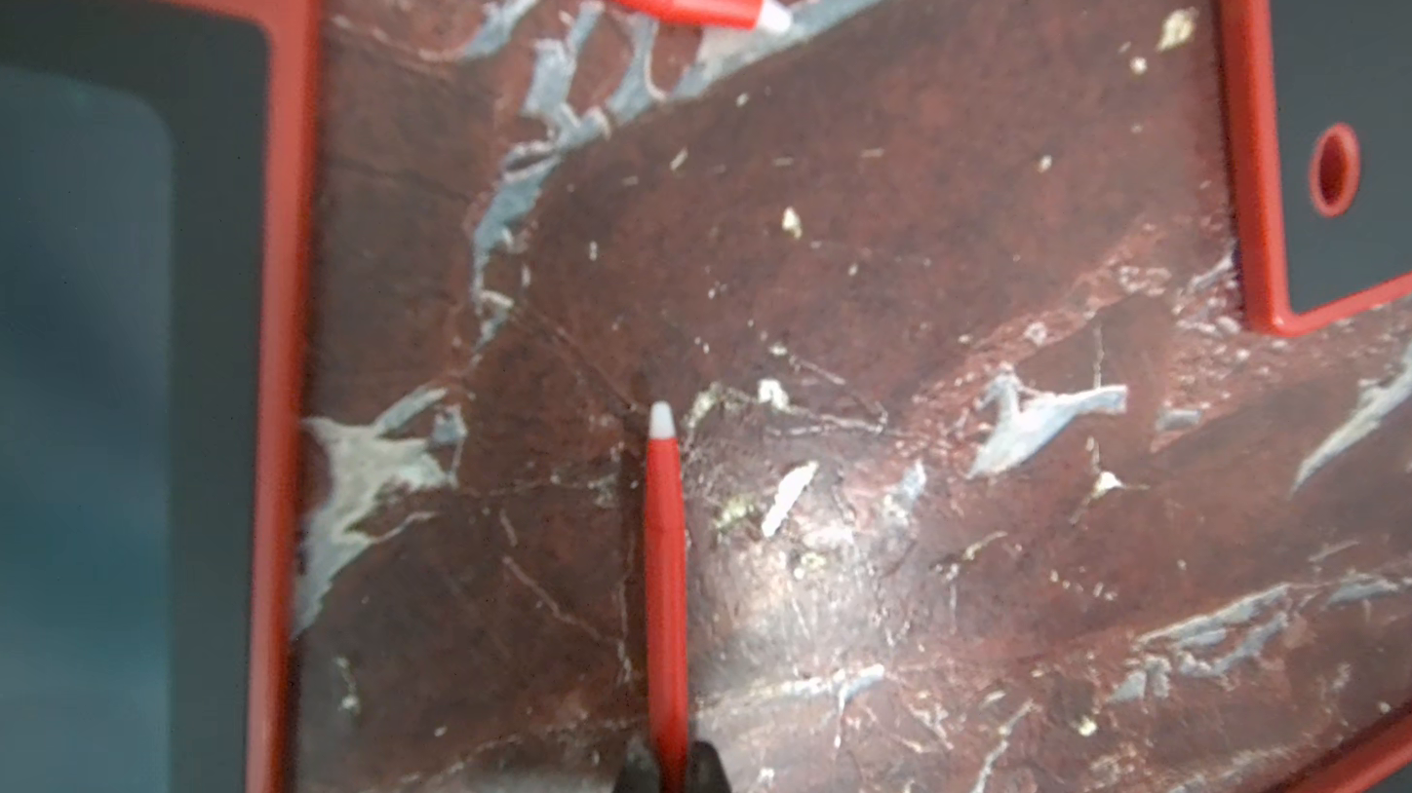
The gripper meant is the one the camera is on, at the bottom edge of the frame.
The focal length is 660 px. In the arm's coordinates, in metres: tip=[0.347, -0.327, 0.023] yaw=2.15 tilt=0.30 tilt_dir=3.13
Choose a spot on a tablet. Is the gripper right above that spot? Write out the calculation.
Tablet: pixel (22, 1)
Spot straight below the gripper: (668, 769)
Error right in the image ≈ -0.064 m
Error up in the image ≈ 0.092 m
Image right, in the arm's axes = (cos(yaw), sin(yaw)) = (cos(2.15), sin(2.15)) = (-0.547, 0.837)
Image up, in the arm's axes = (-sin(yaw), cos(yaw)) = (-0.837, -0.547)
Move = error right × image right + error up × image up = -0.064 × (-0.547, 0.837) + 0.092 × (-0.837, -0.547) = (-0.042, -0.104) m
Goal = tip + move = (0.347, -0.327) + (-0.042, -0.104) = (0.305, -0.431) m
Distance to move = √((-0.042)² + (-0.104)²) = 0.112 m
Lined up (within 0.02 m)? 0.112 ≥ 0.02, so no
